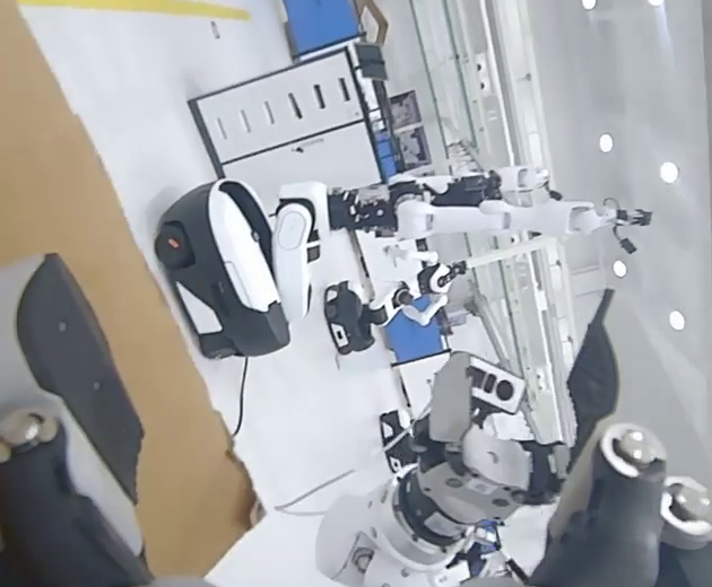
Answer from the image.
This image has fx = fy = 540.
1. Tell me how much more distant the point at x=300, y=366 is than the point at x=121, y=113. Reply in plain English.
Just about 1.78 m.
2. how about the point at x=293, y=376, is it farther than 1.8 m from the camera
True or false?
true
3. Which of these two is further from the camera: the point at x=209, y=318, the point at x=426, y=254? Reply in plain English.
That's the point at x=426, y=254.
